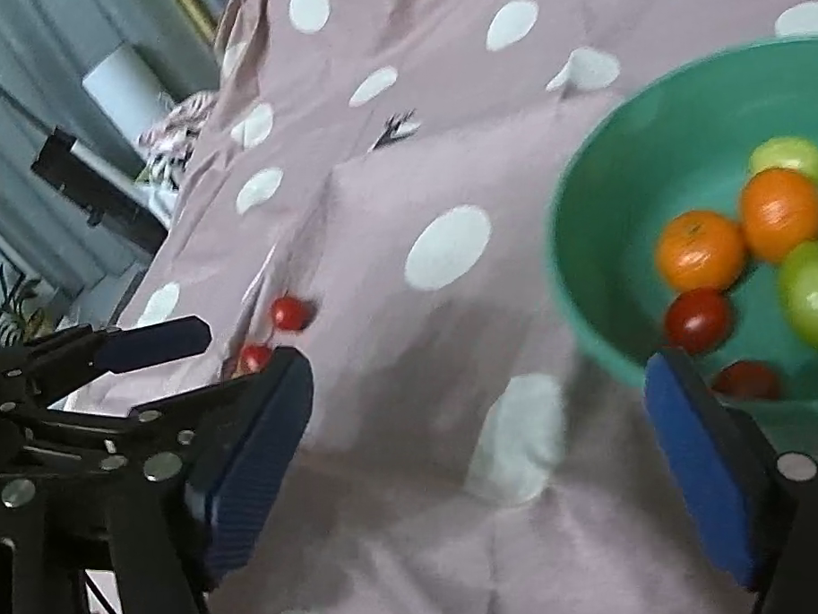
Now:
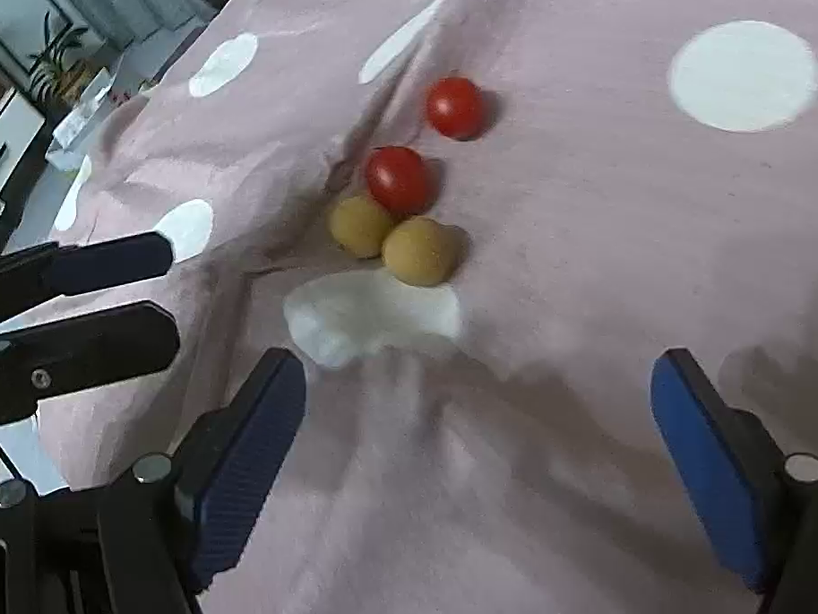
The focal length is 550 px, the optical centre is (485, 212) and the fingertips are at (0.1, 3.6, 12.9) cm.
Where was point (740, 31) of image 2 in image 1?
[448, 218]
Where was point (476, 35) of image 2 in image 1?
[297, 265]
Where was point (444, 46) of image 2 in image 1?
[278, 277]
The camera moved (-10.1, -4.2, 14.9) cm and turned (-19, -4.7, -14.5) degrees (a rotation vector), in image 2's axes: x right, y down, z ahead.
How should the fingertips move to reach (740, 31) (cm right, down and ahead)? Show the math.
Same point in image 1: (448, 218)
Lens distortion: too large to triangulate
Depth by eye ~ 23.4 cm
Right of the camera ~ 12.3 cm
Down from the camera ~ -8.7 cm
Offset = (right, down, depth) - fingertips = (12.3, -8.7, 23.4) - (0.1, 3.6, 12.9) = (12.2, -12.3, 10.5) cm
Between the fingers? no
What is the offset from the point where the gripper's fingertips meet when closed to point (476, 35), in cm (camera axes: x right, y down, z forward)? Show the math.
Same point in image 1: (297, 265)
Lens distortion: too large to triangulate
Depth by eye ~ 27.7 cm
Right of the camera ~ -0.5 cm
Down from the camera ~ -9.2 cm
Offset = (right, down, depth) - fingertips = (-0.5, -9.2, 27.7) - (0.1, 3.6, 12.9) = (-0.6, -12.8, 14.8) cm
Between the fingers? no
